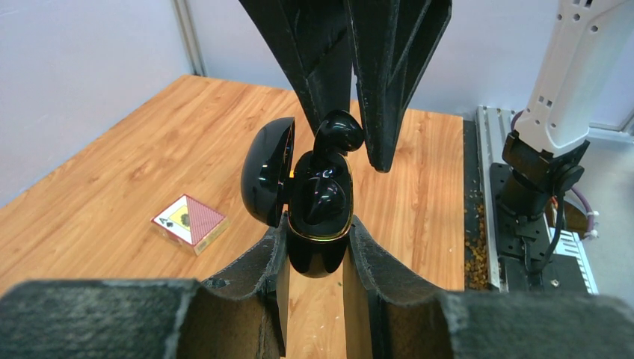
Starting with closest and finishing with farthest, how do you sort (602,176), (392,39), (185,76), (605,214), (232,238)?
1. (392,39)
2. (232,238)
3. (605,214)
4. (602,176)
5. (185,76)

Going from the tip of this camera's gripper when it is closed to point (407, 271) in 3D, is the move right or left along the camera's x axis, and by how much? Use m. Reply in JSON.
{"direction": "right", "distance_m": 0.024}

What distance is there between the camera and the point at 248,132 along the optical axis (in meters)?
0.660

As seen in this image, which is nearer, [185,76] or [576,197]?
[576,197]

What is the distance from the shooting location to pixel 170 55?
0.792 m

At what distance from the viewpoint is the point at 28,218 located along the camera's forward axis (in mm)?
497

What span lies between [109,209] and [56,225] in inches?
2.90

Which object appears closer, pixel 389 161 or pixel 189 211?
pixel 389 161

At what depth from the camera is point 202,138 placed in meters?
0.645

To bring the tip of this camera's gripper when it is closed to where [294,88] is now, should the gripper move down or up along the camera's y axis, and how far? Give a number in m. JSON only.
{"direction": "up", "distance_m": 0.055}

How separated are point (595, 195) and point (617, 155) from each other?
0.150 metres

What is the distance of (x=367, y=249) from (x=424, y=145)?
1.859 ft

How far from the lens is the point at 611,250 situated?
1.487 feet

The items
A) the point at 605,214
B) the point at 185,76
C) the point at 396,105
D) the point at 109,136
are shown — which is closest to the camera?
the point at 396,105

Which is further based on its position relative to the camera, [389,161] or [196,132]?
[196,132]

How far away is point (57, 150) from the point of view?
0.579 meters

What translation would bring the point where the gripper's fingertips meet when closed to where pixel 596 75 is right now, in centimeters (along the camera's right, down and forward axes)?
(27.2, -12.4, 16.7)

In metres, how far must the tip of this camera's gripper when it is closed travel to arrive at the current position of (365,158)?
0.464

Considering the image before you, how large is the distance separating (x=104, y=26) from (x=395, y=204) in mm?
642

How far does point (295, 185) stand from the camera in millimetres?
115

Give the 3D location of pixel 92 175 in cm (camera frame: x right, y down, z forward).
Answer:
(-40.9, -1.3, 56.8)

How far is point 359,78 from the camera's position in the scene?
0.378 feet

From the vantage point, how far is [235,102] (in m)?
0.746

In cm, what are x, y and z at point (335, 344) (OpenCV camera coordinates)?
(1.4, 18.4, 36.5)

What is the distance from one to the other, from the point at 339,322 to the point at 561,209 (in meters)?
0.335

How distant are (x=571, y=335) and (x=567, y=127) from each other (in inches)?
16.56

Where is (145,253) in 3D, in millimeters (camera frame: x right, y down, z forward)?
(-249, 100, 451)
